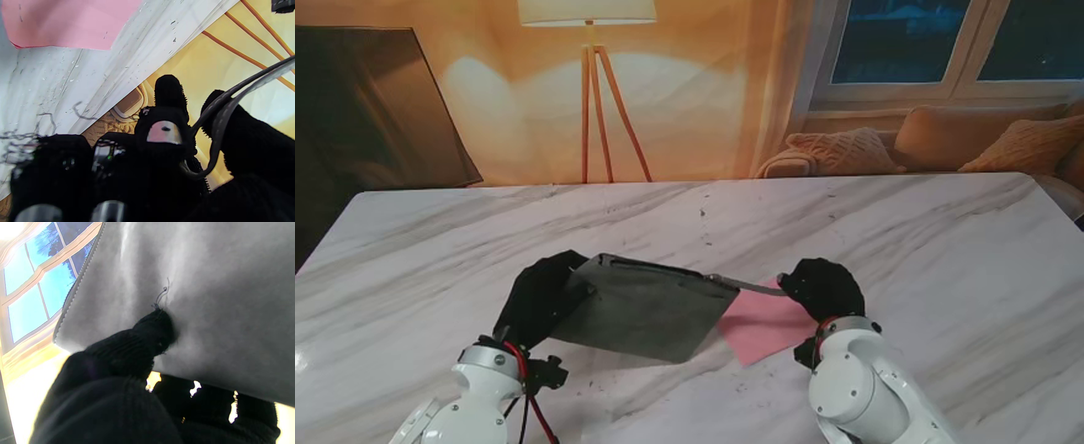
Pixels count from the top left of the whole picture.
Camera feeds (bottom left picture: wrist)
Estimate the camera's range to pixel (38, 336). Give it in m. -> About 0.727 m.
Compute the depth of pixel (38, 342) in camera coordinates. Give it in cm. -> 71.6 cm or so.
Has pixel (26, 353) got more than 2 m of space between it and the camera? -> no
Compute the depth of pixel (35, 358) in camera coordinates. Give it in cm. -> Roughly 70.0 cm from the viewpoint.
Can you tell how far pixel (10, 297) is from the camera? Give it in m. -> I'd say 0.851 m.
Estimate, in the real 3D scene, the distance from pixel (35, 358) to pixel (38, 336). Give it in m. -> About 0.098 m apart.
